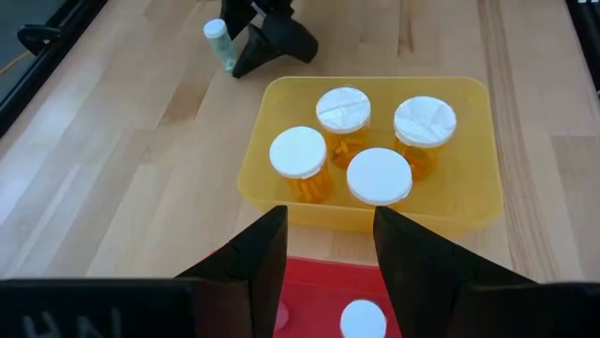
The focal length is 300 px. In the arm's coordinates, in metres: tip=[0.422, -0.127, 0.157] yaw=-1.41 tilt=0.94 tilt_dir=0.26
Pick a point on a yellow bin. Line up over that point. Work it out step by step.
Yellow bin: pixel (280, 94)
Going straight down, the gripper lands at: (343, 306)
Offset right in the picture ≈ -0.044 m
Offset up in the picture ≈ 0.174 m
Picture right, in the arm's axes = (cos(yaw), sin(yaw)) = (cos(-1.41), sin(-1.41)) = (0.160, -0.987)
Picture up, in the arm's axes = (-sin(yaw), cos(yaw)) = (0.987, 0.160)
Move = offset right * picture right + offset up * picture up = -0.044 * (0.160, -0.987) + 0.174 * (0.987, 0.160) = (0.165, 0.071) m
Target = tip + move = (0.422, -0.127) + (0.165, 0.071) = (0.587, -0.056) m
Distance to move = sqrt(0.165^2 + 0.071^2) = 0.180 m
Lined up already (within 0.02 m)? 0.180 >= 0.02, so no
